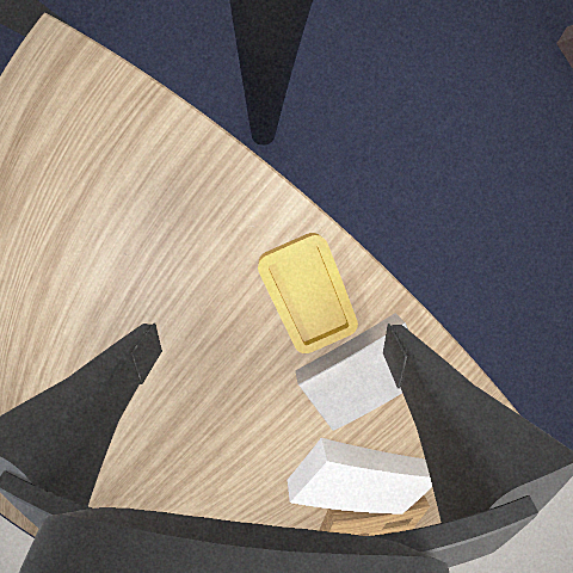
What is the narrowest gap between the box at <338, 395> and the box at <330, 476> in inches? 1.3 inches
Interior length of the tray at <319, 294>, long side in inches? 3.0 inches
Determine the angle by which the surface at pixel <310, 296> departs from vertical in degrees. 90 deg
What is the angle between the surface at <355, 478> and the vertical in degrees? 90 deg
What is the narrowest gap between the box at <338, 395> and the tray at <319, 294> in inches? 0.5 inches
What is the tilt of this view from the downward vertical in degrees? 18 deg
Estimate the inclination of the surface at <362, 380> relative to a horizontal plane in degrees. 0 deg
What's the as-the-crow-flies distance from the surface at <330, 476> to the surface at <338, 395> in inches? 4.1 inches
